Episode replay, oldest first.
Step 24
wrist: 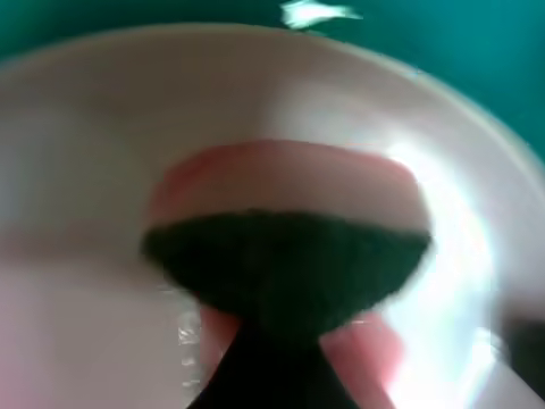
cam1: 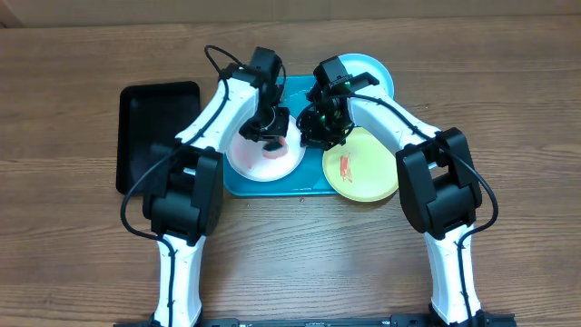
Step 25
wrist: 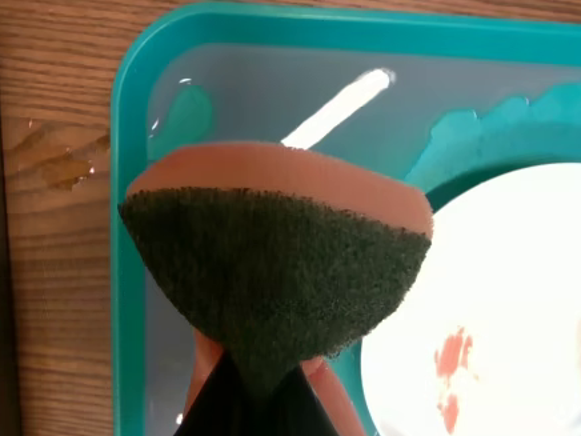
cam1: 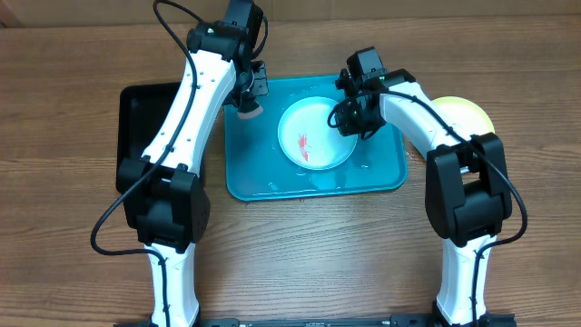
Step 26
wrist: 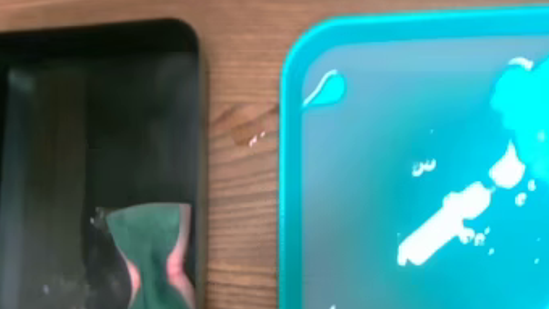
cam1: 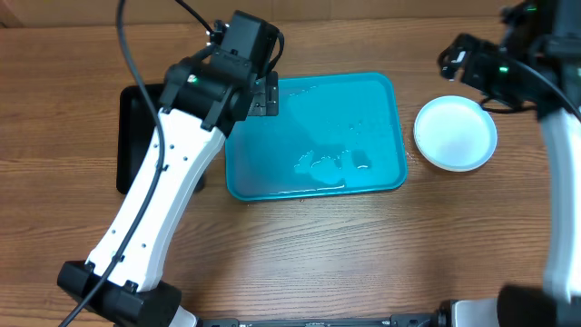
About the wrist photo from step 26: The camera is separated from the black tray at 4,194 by 43cm.
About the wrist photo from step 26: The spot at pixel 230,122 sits 40cm from the camera.
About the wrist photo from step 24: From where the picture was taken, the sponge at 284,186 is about 8cm away.
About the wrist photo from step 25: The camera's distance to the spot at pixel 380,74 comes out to 22cm.
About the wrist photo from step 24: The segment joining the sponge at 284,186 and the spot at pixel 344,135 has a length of 2cm.
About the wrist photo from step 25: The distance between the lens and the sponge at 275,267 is 7cm.
